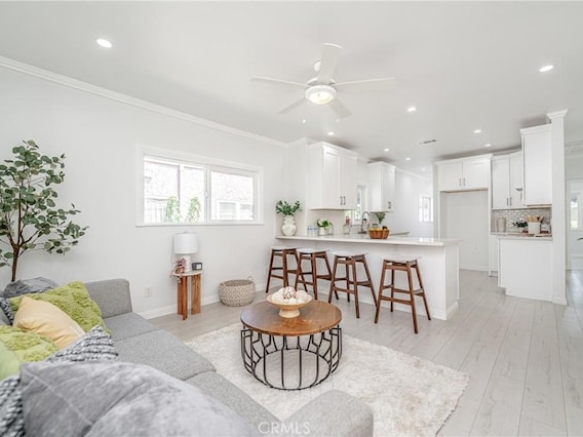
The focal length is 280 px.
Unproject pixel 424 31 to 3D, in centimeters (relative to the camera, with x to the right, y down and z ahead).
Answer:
(105, -148, 216)

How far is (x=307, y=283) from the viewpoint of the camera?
14.7 feet

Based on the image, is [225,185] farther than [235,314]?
Yes

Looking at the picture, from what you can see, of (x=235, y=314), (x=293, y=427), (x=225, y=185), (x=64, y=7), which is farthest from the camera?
(x=225, y=185)

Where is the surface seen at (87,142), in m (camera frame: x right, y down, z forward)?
(-2.24, -0.84, 3.10)

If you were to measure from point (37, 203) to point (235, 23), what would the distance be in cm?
229

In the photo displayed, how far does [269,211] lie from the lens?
5003 millimetres

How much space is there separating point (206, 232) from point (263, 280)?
1.39 metres

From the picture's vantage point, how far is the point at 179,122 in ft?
12.6

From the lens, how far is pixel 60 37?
2316 mm

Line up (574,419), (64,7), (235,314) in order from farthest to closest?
(235,314) > (64,7) > (574,419)

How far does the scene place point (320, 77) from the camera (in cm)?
231

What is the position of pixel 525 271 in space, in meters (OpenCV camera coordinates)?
(3.59, 0.81, 4.17)

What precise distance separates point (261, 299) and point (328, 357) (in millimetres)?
2126

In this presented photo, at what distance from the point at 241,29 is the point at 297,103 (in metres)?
0.82

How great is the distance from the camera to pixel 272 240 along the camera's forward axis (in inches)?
200

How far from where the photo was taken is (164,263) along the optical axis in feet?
12.0

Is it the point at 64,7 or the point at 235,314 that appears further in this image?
the point at 235,314

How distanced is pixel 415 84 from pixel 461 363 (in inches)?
109

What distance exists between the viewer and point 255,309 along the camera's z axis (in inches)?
94.0

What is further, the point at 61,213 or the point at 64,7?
the point at 61,213

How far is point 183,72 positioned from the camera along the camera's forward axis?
2828 mm

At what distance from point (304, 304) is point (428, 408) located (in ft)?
3.37
